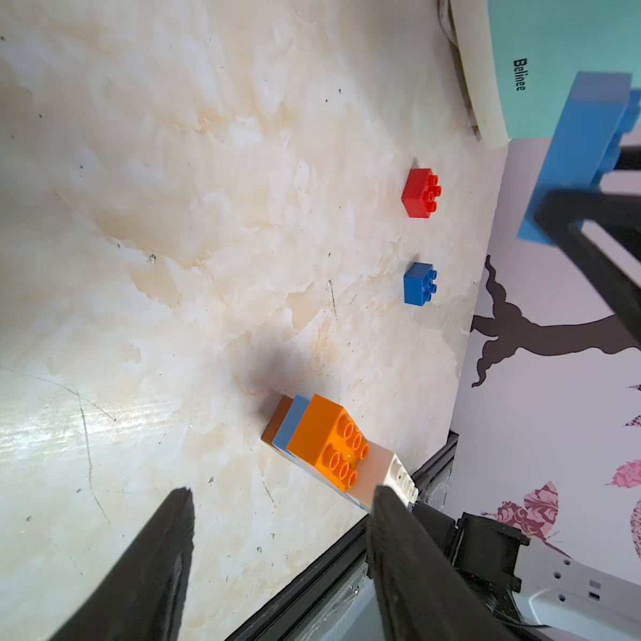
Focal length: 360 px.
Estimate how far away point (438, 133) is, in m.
0.369
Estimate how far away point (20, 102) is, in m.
0.107
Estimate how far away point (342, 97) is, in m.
0.230
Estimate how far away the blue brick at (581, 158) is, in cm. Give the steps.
True span ≈ 2.7 cm
Edge pixels: (550, 146), (611, 170)
Apparent span = √((611 - 550)² + (170 - 146)²) = 66 px
Distance = focal length · true span / apparent span = 360 · 2.7 / 66 = 14.7 cm
